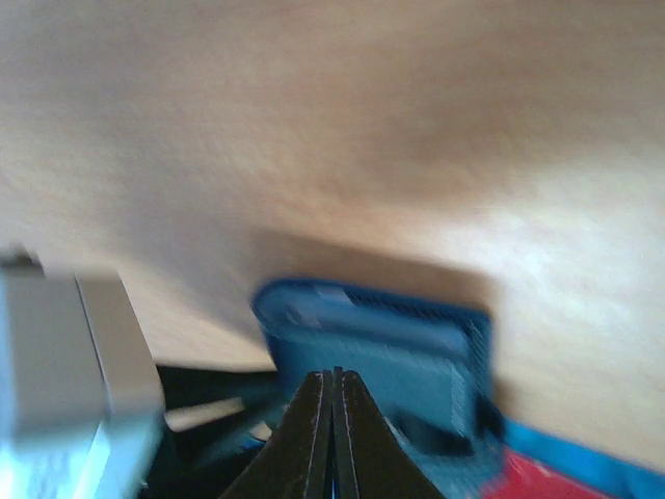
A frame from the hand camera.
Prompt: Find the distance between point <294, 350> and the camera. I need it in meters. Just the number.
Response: 0.135

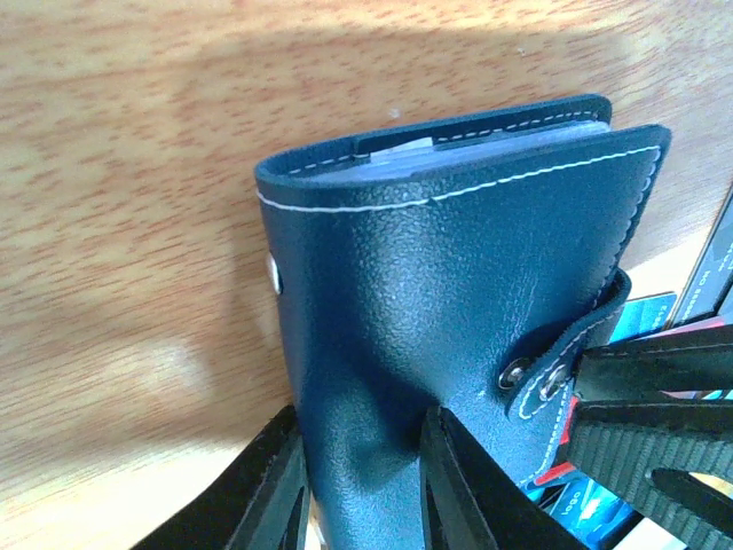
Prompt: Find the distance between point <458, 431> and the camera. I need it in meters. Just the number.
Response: 0.079

